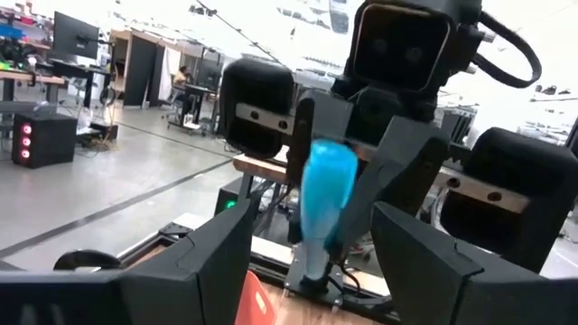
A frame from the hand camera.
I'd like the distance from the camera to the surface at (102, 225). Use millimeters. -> roughly 2330 mm
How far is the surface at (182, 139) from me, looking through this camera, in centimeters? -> roughly 554.5 cm
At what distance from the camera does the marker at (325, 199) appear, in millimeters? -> roughly 82 mm
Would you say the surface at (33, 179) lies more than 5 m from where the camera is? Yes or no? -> no
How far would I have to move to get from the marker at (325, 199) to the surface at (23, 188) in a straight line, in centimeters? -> roughly 343.6 cm
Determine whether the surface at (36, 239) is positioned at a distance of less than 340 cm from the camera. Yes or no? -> yes
